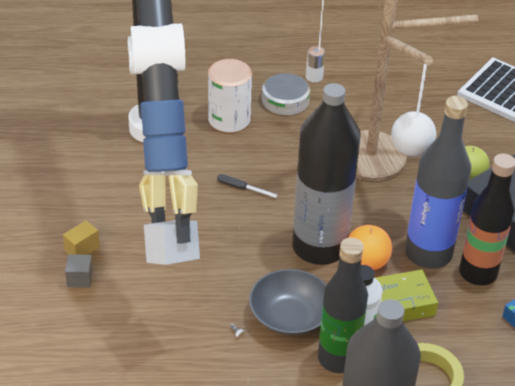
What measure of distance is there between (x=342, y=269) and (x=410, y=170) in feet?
1.58

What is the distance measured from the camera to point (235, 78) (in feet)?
6.37

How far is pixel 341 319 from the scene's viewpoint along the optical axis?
1556 millimetres

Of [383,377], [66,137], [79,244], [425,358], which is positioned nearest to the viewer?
[383,377]

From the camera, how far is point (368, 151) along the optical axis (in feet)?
6.41

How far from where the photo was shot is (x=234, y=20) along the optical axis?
2.25 meters

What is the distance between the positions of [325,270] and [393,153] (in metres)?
0.29

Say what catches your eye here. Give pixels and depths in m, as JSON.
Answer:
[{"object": "block", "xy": [81, 240], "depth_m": 1.759}, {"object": "box", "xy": [409, 293], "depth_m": 1.709}]

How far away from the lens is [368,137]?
1937 mm

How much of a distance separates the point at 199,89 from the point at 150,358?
61.8cm

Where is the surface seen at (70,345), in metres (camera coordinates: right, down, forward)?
(-0.270, 0.220, 1.660)

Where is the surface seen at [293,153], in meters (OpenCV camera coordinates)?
(0.061, -0.067, 1.974)

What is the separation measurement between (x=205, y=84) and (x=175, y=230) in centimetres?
62.0

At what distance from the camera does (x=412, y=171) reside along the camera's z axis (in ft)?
6.40

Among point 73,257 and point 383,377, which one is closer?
point 383,377

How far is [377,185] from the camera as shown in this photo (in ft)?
6.31

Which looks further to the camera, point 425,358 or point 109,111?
point 109,111

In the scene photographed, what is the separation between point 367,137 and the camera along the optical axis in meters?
1.99
